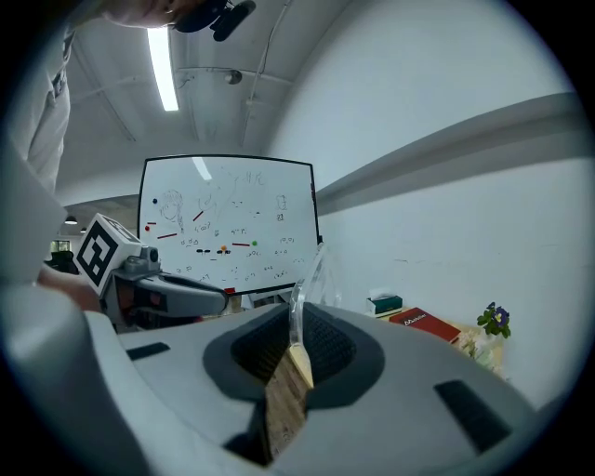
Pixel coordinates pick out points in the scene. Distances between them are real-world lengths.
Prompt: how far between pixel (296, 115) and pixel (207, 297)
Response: About 67.7 inches.

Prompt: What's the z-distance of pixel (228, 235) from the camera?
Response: About 30.4 inches.

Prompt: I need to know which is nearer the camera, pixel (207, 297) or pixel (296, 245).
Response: Pixel (207, 297).

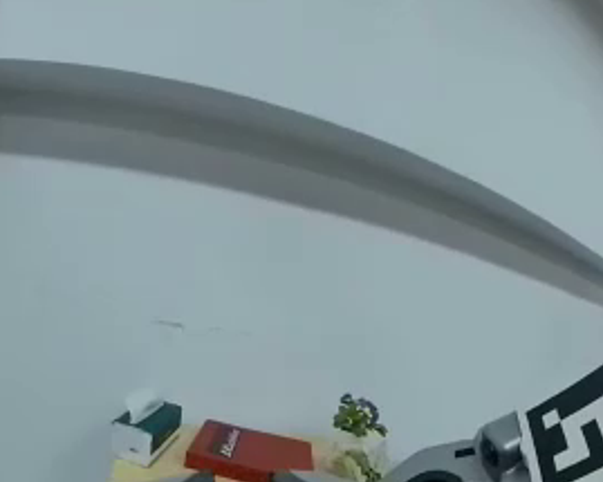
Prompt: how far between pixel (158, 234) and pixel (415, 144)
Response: About 24.9 inches.

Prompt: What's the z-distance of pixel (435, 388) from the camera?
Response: About 39.7 inches.

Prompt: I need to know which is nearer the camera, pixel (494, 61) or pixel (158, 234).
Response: Pixel (158, 234).

